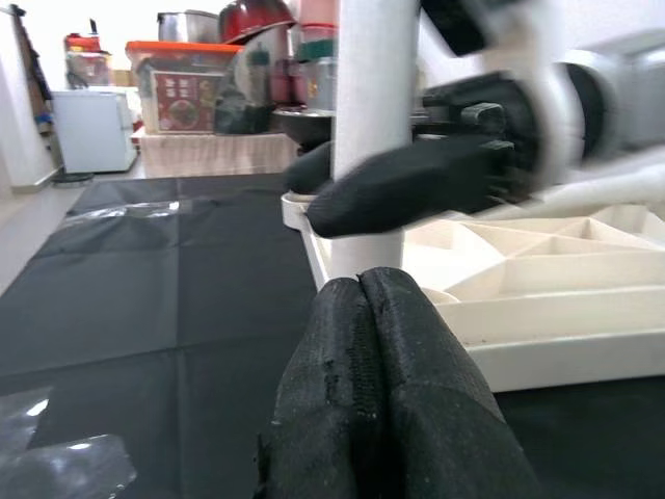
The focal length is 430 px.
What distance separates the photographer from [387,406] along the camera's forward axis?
61 mm

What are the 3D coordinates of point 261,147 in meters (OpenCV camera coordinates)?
(-0.229, -0.292, 1.263)

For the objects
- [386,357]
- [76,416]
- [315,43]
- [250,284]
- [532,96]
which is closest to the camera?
[386,357]

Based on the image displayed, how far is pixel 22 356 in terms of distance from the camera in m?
0.29

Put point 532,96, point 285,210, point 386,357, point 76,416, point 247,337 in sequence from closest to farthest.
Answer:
point 386,357 → point 532,96 → point 76,416 → point 247,337 → point 285,210

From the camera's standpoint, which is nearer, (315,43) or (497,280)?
(497,280)

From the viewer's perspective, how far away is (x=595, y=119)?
0.18m

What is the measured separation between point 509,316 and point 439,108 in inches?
6.75

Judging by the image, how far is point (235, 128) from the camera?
125.1 centimetres

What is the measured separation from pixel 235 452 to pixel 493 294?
9.42 inches

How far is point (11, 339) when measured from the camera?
1.002 ft

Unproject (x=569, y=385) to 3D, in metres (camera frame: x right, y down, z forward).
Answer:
(0.148, 0.090, 0.267)

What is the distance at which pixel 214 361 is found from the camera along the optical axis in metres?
0.29

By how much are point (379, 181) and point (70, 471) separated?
210mm

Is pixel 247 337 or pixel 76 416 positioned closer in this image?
pixel 76 416

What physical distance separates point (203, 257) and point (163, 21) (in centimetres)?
131.4

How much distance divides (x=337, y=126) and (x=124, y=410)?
0.669 ft

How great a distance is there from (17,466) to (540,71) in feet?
0.99

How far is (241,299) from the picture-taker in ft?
1.19

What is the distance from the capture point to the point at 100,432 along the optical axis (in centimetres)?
22.9

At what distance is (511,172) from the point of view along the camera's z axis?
6.48 inches

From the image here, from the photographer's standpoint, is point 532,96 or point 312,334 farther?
point 532,96

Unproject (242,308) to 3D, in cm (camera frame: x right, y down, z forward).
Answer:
(-7.9, 5.3, 35.0)
